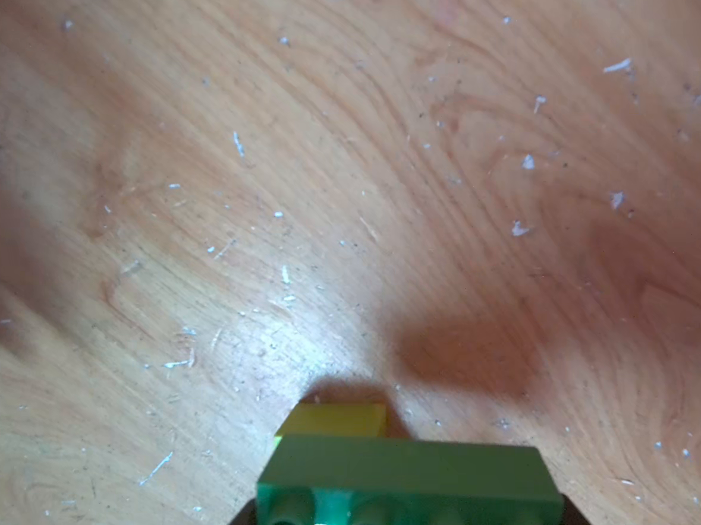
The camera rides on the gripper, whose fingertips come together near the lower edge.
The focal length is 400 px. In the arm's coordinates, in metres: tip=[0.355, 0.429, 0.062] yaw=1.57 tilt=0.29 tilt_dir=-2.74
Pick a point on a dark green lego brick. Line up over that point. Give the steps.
Dark green lego brick: pixel (399, 467)
Where the gripper would land: (411, 519)
Offset right in the image ≈ -0.002 m
Offset up in the image ≈ 0.019 m
Image right, in the arm's axes = (cos(yaw), sin(yaw)) = (cos(1.57), sin(1.57)) = (0.001, 1.000)
Image up, in the arm's axes = (-sin(yaw), cos(yaw)) = (-1.000, 0.001)
Move = offset right * image right + offset up * image up = -0.002 * (0.001, 1.000) + 0.019 * (-1.000, 0.001) = (-0.019, -0.002) m
New position = tip + move = (0.355, 0.429) + (-0.019, -0.002) = (0.336, 0.427) m
Length of the move = sqrt((-0.019)^2 + (-0.002)^2) = 0.019 m
Lined up before the move (within 0.02 m)? 0.019 < 0.02, so yes
